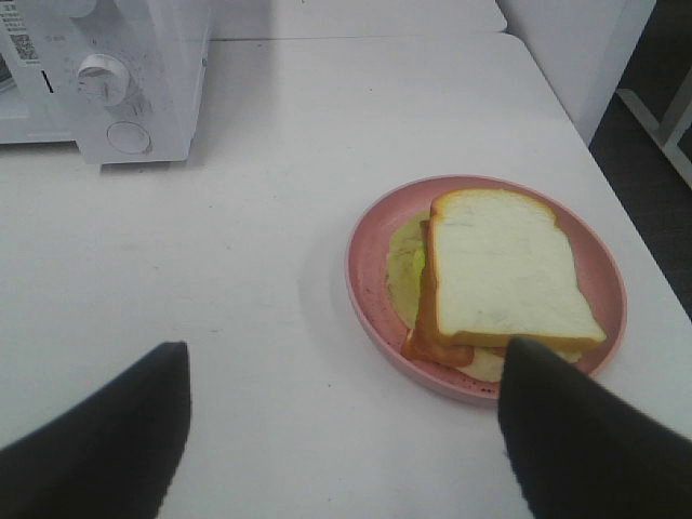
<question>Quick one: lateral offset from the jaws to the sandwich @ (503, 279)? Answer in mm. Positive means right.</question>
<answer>+115</answer>
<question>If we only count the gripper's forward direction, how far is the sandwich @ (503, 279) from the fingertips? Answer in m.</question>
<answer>0.241</answer>
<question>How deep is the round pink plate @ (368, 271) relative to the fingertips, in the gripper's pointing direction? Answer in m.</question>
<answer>0.295</answer>
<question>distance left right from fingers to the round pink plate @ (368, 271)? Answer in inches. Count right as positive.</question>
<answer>+1.0</answer>
